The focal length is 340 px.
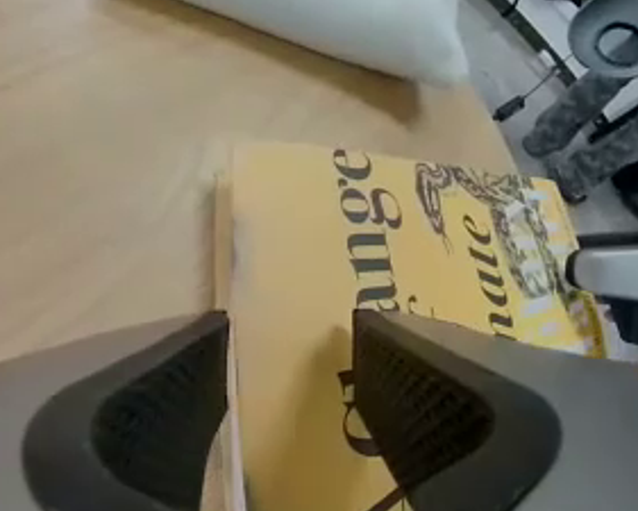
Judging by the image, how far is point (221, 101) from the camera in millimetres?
158

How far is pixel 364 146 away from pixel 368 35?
0.066m

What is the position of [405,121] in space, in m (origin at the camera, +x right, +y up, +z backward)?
(0.061, 0.089, -0.219)

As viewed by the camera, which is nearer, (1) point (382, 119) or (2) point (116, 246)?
(2) point (116, 246)

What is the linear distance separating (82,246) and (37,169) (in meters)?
0.039

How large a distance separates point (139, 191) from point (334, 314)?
0.093 m

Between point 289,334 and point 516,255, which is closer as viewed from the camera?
point 289,334

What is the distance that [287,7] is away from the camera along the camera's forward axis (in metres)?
0.152

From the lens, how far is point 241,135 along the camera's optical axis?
0.159m

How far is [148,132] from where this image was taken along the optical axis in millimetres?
138

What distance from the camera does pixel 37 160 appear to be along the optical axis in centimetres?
11.3

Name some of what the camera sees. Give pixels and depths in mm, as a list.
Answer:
- book [430, 241]: 140 mm

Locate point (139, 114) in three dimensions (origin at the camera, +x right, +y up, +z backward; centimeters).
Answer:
(-8.4, 6.2, -13.7)

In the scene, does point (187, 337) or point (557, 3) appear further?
point (557, 3)

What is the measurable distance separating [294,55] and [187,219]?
0.405 ft

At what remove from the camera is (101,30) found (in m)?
0.133

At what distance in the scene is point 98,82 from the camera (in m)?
0.130

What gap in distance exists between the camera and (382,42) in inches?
6.61
